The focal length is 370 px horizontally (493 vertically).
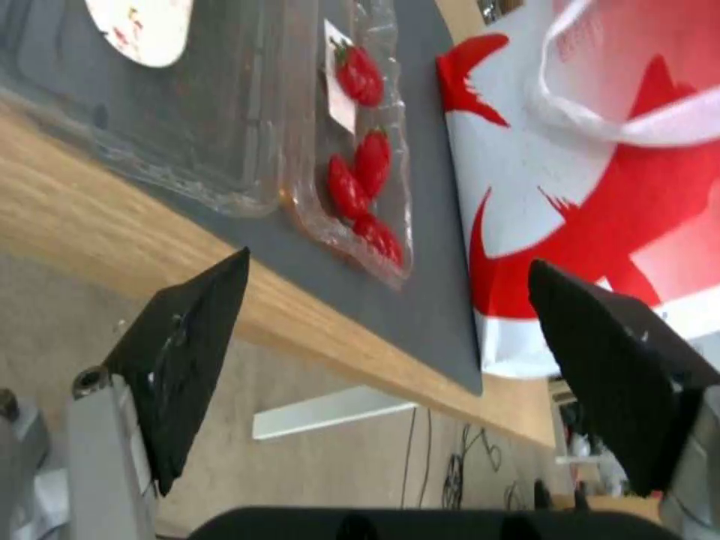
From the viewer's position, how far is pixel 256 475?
0.880m

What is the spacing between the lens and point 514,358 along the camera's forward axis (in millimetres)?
307

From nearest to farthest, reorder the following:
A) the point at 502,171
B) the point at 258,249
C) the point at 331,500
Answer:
the point at 258,249, the point at 502,171, the point at 331,500

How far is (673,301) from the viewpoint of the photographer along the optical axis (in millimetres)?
251

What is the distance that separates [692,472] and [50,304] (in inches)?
32.93

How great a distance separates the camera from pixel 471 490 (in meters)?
1.767

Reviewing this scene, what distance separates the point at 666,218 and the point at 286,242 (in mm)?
246

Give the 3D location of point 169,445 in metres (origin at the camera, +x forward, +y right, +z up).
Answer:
(0.081, -0.043, -0.029)

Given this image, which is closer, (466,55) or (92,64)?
(92,64)

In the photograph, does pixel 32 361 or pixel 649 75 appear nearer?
pixel 649 75

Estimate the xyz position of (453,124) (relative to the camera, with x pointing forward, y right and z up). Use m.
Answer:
(0.401, 0.103, 0.121)

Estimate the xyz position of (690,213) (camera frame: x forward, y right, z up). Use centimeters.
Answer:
(23.2, 21.2, 2.7)

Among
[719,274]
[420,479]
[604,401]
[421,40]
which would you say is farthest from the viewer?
[420,479]

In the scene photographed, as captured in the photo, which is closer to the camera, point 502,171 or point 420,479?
point 502,171

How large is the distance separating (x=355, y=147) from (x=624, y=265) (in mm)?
198

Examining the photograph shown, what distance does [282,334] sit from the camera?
0.176 meters

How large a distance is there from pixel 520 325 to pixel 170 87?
27.0 cm

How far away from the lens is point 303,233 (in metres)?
0.194

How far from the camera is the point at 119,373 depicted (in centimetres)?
7.6

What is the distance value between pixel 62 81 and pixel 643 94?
327 mm

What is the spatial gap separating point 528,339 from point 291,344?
0.203 m

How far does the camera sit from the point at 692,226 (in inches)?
9.16

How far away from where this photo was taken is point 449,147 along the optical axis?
0.395 meters
